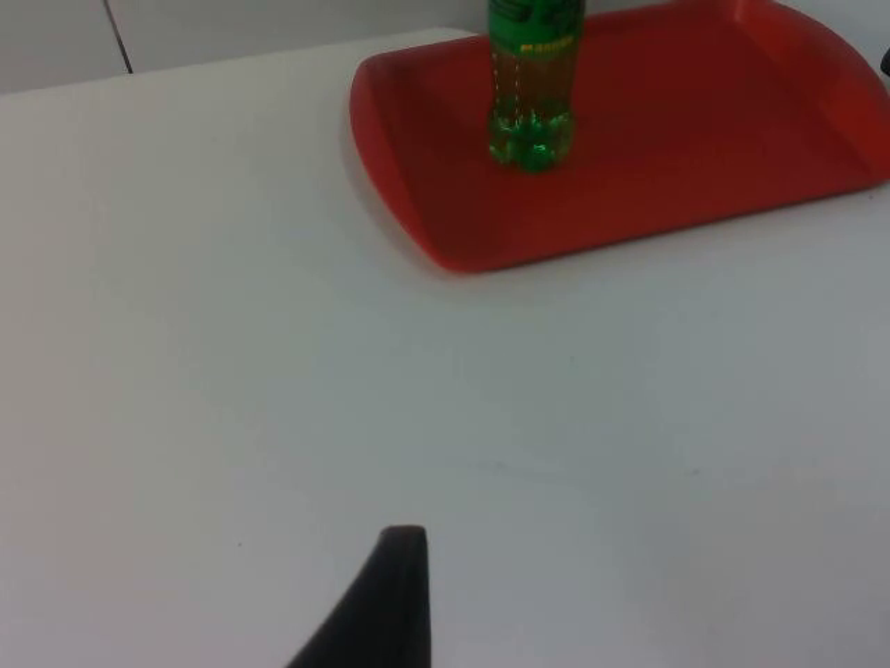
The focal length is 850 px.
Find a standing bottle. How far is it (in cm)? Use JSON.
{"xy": [531, 84], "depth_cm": 56.4}
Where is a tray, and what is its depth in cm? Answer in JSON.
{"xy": [668, 183], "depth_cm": 60.6}
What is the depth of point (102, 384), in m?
0.503
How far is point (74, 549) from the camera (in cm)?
43.5
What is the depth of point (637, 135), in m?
0.642
